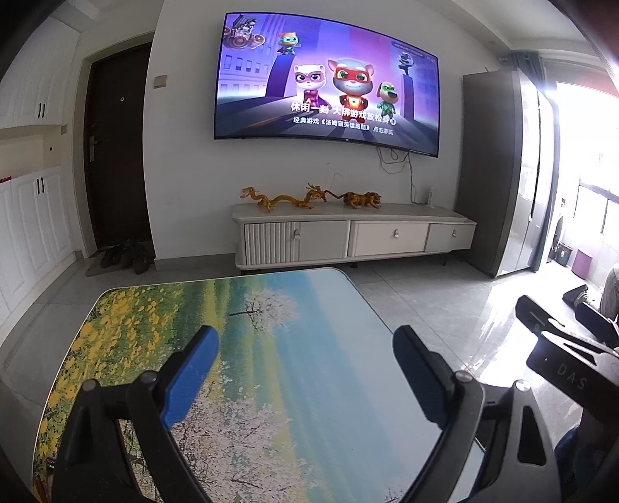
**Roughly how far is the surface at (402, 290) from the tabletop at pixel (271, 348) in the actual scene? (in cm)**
119.2 centimeters

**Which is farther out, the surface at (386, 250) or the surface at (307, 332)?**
the surface at (386, 250)

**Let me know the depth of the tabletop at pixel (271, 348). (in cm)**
32.7 centimeters

